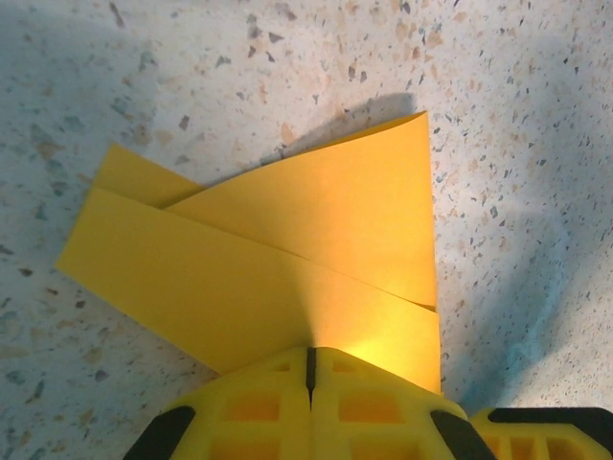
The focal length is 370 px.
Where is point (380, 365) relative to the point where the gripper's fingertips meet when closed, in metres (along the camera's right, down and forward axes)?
(0.020, 0.005, 0.014)

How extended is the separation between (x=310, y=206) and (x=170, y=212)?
1.13 inches

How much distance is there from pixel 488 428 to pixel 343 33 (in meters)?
0.137

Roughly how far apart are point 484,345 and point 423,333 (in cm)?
4.5

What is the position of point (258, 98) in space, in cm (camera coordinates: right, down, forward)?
(-0.9, -2.4, 6.9)

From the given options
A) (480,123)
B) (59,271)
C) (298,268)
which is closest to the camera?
(59,271)

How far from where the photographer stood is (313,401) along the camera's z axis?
0.065m

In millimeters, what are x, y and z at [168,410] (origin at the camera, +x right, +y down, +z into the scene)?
(-23, 31, 63)

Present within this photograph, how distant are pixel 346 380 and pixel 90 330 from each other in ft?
0.156

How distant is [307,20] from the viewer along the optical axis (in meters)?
0.070

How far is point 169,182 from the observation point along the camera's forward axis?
0.211ft

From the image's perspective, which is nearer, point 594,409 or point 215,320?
point 215,320

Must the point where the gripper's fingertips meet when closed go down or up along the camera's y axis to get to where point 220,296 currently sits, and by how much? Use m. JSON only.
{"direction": "up", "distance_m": 0.021}

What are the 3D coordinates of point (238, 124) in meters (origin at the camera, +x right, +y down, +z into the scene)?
(-0.013, -0.019, 0.068)

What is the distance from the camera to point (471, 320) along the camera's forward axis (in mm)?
133

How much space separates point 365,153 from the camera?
83mm

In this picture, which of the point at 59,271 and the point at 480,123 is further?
the point at 480,123

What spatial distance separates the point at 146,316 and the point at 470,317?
0.359ft

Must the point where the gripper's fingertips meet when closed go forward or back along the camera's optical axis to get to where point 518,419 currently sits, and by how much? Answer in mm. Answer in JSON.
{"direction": "forward", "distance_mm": 36}

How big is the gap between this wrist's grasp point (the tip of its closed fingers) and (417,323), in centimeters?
3.7

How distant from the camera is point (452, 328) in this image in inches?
5.00

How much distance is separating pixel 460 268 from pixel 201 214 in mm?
87

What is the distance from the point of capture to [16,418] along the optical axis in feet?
0.204

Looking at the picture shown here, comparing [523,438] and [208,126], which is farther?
[523,438]

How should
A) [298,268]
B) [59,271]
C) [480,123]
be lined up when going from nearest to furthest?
1. [59,271]
2. [298,268]
3. [480,123]

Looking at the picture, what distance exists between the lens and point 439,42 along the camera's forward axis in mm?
88

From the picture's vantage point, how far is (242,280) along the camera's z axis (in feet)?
0.247
